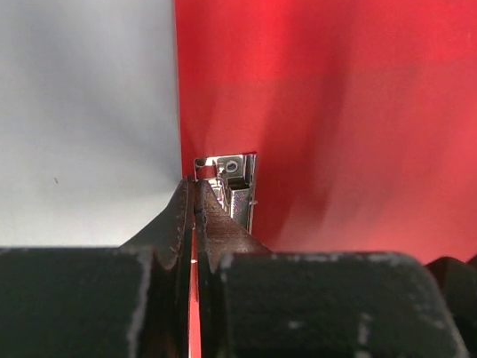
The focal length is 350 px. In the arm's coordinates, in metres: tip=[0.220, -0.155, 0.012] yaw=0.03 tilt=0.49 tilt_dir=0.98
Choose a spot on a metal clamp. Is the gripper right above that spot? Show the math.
Metal clamp: at (233, 180)
Spot straight below the gripper: (190, 178)
Offset right in the image: about 0.019 m
Offset up in the image: about -0.004 m
Image right, in the arm's axes = (cos(yaw), sin(yaw)) = (cos(0.03), sin(0.03)) = (1.000, 0.030)
Image up, in the arm's axes = (-sin(yaw), cos(yaw)) = (-0.030, 1.000)
Move = offset right * image right + offset up * image up = 0.019 * (1.000, 0.030) + (-0.004) * (-0.030, 1.000) = (0.019, -0.003) m
New position = tip + move = (0.220, -0.155) + (0.019, -0.003) = (0.239, -0.158) m
Distance to move = sqrt(0.019^2 + (-0.003)^2) = 0.019 m
Lined up (within 0.02 m)? 0.019 < 0.02, so yes
